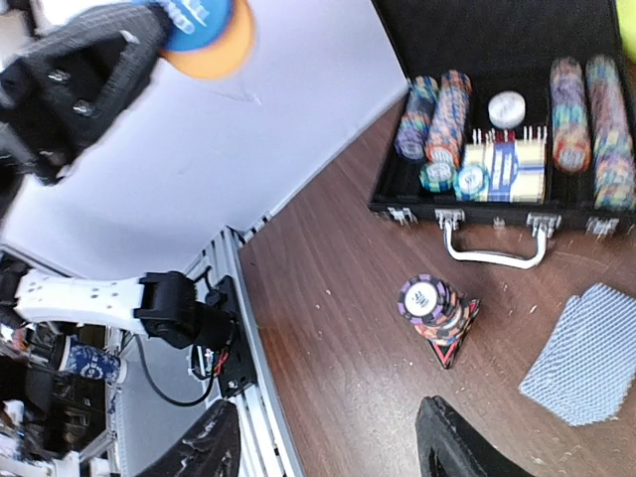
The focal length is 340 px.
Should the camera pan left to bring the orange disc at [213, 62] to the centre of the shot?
yes

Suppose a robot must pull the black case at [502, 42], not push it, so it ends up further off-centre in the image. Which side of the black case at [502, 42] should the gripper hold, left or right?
right

